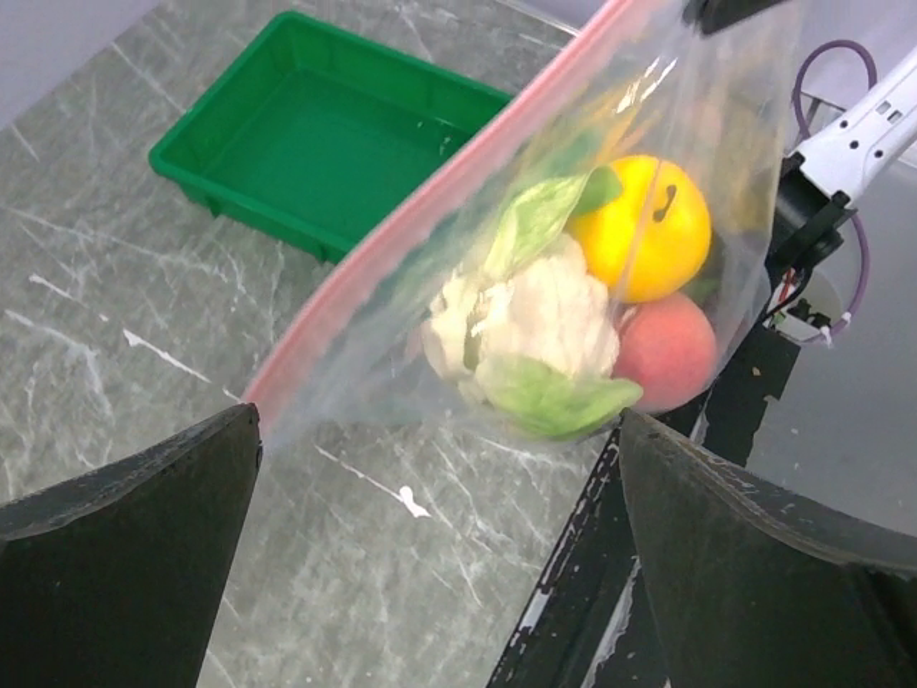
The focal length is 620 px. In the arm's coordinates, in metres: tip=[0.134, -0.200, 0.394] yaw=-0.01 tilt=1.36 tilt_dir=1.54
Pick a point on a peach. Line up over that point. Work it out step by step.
Peach: at (668, 340)
Going straight down, the gripper lands at: (419, 587)
Error right in the picture ≈ 0.124 m
Error up in the picture ≈ 0.099 m
Picture right, in the arm's axes = (cos(yaw), sin(yaw)) = (cos(-0.01), sin(-0.01)) = (1.000, -0.010)
Picture up, in the arm's axes = (-sin(yaw), cos(yaw)) = (0.010, 1.000)
Move = error right × picture right + error up × picture up = 0.124 × (1.000, -0.010) + 0.099 × (0.010, 1.000) = (0.125, 0.098) m
Goal = tip + move = (0.134, -0.200) + (0.125, 0.098) = (0.259, -0.102) m
Length of the move = √(0.125² + 0.098²) = 0.159 m
Lined up before moving (within 0.02 m)? 0.159 ≥ 0.02, so no
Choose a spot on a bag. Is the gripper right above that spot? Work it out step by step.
Bag: at (546, 300)
Going straight down, the gripper lands at: (419, 587)
Error right in the picture ≈ 0.051 m
Error up in the picture ≈ 0.095 m
Picture right, in the arm's axes = (cos(yaw), sin(yaw)) = (cos(-0.01), sin(-0.01)) = (1.000, -0.010)
Picture up, in the arm's axes = (-sin(yaw), cos(yaw)) = (0.010, 1.000)
Move = error right × picture right + error up × picture up = 0.051 × (1.000, -0.010) + 0.095 × (0.010, 1.000) = (0.052, 0.094) m
Goal = tip + move = (0.134, -0.200) + (0.052, 0.094) = (0.186, -0.106) m
Length of the move = √(0.052² + 0.094²) = 0.107 m
Lined up (within 0.02 m)? 0.107 ≥ 0.02, so no
